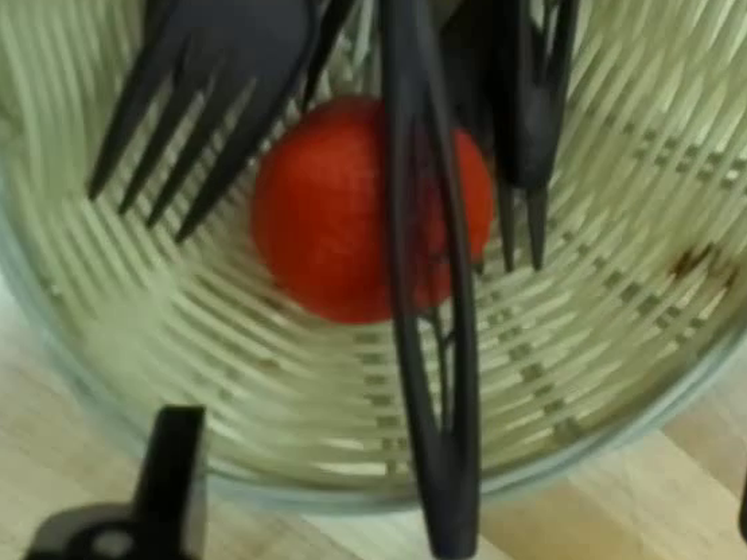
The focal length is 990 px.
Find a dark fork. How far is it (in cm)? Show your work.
Position in the image: (535, 34)
Endpoints: (498, 58), (572, 62)
Apparent size = sqrt((572 - 498)**2 + (62 - 58)**2) = 74 px
True size ~ 1.4 cm
Distance from the camera = focal length * true size / apparent size = 990 * 1.4 / 74 = 18.7 cm
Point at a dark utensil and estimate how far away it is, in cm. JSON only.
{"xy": [229, 45], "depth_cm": 16.0}
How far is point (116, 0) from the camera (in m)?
0.176
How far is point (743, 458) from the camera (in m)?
0.263
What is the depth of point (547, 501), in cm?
26.5
